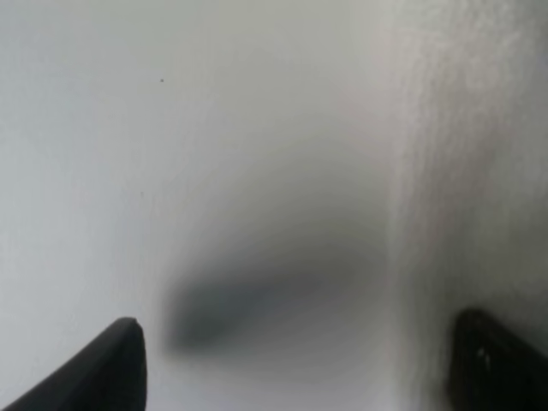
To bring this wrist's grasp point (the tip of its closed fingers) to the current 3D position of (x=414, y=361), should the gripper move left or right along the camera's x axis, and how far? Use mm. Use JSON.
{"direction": "right", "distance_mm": 28}

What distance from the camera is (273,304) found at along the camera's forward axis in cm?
12.8

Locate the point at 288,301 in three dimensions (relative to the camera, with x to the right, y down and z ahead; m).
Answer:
(0.003, 0.023, 0.127)

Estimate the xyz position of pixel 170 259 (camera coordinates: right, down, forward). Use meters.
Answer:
(-0.027, 0.013, 0.128)

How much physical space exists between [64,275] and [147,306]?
2.2 cm

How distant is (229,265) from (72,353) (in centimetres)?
4.9

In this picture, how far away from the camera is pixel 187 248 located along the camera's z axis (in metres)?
0.127

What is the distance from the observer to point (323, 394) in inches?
5.25

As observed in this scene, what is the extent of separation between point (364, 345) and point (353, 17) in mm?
76

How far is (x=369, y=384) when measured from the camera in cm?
12.9

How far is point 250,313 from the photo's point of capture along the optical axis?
0.129 meters

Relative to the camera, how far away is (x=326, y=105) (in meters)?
0.115

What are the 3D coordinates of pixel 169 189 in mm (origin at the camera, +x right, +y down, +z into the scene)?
(-26, -4, 124)

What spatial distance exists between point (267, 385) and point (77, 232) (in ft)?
0.202

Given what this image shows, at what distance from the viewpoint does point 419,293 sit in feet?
0.388

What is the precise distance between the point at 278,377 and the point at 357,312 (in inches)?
1.08

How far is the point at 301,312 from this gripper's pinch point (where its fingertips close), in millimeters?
6

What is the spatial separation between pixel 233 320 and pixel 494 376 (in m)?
0.060

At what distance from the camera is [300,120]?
11.7 centimetres

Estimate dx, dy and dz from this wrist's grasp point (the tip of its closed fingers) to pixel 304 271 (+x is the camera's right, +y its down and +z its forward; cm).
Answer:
(0.3, -1.5, 0.1)

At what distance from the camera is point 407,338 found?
0.400ft
